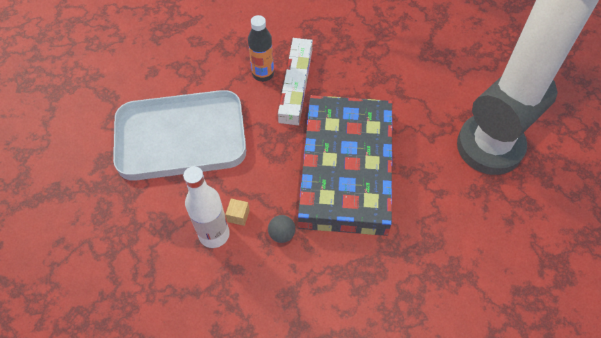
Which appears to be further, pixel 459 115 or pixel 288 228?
pixel 459 115

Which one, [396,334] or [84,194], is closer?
[396,334]

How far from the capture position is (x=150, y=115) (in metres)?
1.195

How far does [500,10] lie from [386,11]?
0.935 ft

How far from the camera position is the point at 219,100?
47.77 inches

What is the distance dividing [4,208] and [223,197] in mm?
434

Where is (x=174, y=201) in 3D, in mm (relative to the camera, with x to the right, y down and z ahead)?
(-252, 65, 1091)

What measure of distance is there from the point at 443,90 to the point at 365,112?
219mm

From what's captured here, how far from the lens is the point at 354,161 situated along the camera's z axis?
3.515 ft

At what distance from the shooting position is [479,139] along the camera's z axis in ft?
3.615

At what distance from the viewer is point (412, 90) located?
1229mm

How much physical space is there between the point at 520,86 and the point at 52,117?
0.957 meters

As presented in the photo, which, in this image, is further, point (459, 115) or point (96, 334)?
point (459, 115)

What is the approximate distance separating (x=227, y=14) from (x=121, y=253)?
2.126ft

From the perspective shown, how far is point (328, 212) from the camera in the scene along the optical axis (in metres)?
1.016

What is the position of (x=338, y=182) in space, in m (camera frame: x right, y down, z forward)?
(0.073, 0.025, 1.049)

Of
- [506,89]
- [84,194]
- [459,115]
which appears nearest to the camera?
[506,89]

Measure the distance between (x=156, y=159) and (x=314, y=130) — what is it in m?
0.335

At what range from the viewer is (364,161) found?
1071mm

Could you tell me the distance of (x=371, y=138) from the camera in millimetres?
1099

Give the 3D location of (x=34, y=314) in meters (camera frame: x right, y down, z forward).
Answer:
(-0.477, 0.262, 0.978)

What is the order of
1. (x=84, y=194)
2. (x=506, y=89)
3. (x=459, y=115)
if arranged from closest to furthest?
(x=506, y=89), (x=84, y=194), (x=459, y=115)

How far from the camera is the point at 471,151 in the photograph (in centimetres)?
110.7
